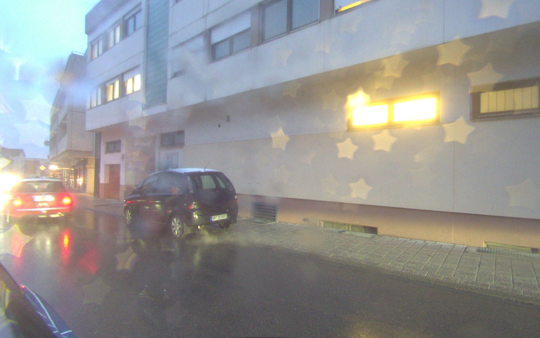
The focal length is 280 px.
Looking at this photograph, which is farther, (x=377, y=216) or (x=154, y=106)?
(x=154, y=106)

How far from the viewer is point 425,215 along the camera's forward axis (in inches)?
242

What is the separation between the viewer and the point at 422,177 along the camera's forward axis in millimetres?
6200

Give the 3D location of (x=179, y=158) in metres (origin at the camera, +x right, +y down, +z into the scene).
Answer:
(-3.86, -0.41, 12.54)

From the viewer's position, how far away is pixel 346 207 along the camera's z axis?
738 cm

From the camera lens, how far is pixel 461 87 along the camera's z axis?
5.79 m

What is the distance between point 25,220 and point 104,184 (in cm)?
1052

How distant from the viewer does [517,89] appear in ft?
17.5

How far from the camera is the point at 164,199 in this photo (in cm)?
679

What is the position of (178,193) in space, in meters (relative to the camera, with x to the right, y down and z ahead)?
(-2.07, 0.57, 6.61)

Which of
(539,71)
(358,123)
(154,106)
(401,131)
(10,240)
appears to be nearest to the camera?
(539,71)

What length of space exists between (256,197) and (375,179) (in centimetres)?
401

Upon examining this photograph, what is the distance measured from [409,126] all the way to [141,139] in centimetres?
1487

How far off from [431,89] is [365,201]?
288 cm

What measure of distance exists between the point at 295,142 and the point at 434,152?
3.66 meters

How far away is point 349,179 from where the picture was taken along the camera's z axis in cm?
731

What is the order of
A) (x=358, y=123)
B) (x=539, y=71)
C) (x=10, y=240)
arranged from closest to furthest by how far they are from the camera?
(x=539, y=71) → (x=358, y=123) → (x=10, y=240)

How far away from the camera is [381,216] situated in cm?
673

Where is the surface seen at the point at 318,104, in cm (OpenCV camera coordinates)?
(149, -177, 797)

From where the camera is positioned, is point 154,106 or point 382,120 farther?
point 154,106

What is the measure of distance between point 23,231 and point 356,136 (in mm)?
9297

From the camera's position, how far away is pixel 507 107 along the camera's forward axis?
5381 mm

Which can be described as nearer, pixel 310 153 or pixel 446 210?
pixel 446 210
